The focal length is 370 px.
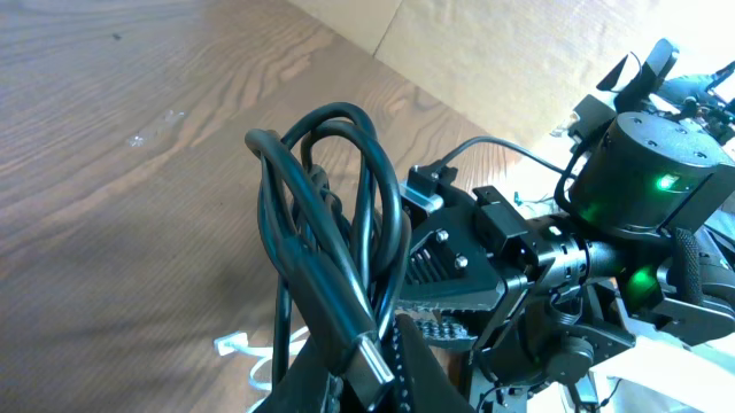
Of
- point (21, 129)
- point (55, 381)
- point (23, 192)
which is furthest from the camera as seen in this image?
point (21, 129)

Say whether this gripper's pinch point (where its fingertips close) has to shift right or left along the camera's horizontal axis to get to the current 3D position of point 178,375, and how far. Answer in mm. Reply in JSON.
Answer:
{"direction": "left", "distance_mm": 146}

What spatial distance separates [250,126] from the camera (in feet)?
1.621

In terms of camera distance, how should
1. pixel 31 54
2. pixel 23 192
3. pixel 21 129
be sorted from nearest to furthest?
pixel 23 192 < pixel 21 129 < pixel 31 54

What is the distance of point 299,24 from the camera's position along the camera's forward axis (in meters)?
0.756

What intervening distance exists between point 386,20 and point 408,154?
0.334 meters

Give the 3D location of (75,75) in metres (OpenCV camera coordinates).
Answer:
(-0.334, -0.149, 0.417)

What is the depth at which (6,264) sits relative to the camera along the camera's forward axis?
10.89 inches

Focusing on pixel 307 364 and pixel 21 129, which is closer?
pixel 307 364

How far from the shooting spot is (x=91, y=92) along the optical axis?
411 mm

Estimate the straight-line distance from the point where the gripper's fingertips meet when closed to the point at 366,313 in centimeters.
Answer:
2.5

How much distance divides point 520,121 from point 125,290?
2.525ft

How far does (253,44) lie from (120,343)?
51.5 cm

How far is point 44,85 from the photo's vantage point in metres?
0.389

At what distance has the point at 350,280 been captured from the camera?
0.253ft

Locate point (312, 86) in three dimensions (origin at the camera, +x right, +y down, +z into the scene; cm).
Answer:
(-9.7, -20.2, 62.8)

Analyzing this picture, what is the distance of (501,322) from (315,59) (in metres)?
0.617

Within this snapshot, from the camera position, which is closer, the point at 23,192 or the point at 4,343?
the point at 4,343

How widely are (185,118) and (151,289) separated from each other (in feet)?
0.751

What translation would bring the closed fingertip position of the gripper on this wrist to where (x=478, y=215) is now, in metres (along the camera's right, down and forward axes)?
(0.063, -0.029, 0.118)

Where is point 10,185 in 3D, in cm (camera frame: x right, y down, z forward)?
(-30.5, -1.8, 31.3)

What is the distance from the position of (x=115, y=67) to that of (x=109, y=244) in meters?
0.260

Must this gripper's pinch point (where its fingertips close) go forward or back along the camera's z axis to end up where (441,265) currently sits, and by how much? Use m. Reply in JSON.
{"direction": "forward", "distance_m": 0.107}

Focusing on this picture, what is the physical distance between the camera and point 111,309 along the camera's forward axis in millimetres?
289

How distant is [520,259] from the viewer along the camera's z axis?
0.653 ft

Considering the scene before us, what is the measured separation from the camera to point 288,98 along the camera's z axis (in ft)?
1.884

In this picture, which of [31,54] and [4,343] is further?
[31,54]
